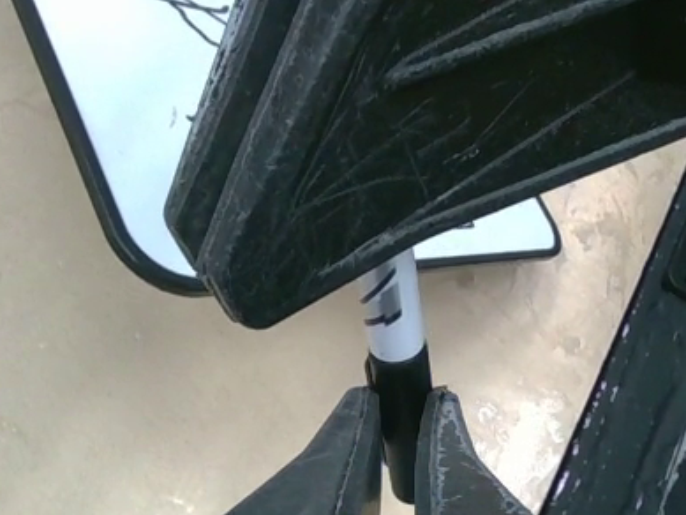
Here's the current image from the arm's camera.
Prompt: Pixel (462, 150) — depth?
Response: 10.4 centimetres

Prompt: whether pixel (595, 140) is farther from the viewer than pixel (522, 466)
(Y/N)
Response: N

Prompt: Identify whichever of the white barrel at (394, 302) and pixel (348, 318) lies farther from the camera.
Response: pixel (348, 318)

